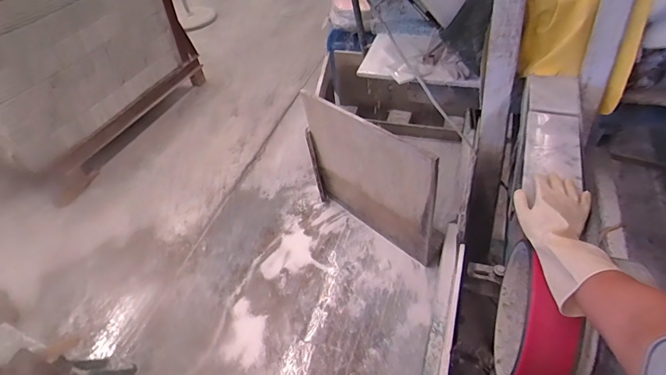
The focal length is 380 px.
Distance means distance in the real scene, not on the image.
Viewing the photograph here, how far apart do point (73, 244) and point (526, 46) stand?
1.889 metres

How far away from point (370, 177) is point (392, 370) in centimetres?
64.0

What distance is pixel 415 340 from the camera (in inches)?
49.58

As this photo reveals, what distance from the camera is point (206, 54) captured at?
2.667 metres

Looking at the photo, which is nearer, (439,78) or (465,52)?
(465,52)

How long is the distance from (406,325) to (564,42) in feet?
3.152

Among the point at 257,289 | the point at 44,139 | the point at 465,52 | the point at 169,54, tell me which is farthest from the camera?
the point at 169,54

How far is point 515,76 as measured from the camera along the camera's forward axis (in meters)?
0.896

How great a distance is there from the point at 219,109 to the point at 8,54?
0.945 metres

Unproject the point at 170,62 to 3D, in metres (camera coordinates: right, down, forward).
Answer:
(-0.892, -0.689, 2.104)

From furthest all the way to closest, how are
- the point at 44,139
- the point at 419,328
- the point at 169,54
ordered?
1. the point at 169,54
2. the point at 44,139
3. the point at 419,328

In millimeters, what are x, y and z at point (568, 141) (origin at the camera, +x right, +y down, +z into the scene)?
(464, -90, 729)

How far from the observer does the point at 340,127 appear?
4.027 feet

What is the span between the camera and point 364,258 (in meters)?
1.490

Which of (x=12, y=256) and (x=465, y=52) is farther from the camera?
(x=12, y=256)

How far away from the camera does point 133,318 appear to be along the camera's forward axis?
1418 mm

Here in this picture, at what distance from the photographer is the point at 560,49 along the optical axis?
865mm

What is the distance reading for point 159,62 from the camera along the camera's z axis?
2.041m

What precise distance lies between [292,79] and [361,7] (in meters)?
1.111

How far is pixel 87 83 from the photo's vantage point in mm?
1733

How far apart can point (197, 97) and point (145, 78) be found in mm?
353

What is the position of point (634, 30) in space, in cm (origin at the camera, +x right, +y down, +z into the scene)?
(57.5, -29.9, 70.4)

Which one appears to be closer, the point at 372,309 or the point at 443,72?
the point at 443,72
